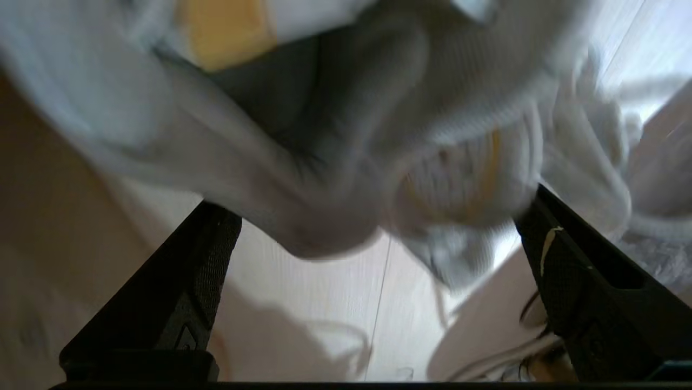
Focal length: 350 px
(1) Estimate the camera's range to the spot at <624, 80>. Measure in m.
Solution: 0.323 m
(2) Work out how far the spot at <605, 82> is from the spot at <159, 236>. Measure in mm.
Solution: 385 mm
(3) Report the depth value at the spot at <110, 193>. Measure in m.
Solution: 0.192 m
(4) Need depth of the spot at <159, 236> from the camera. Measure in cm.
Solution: 22.6 cm
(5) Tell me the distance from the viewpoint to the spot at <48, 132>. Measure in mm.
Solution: 159 mm
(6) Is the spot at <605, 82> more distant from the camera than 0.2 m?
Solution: Yes
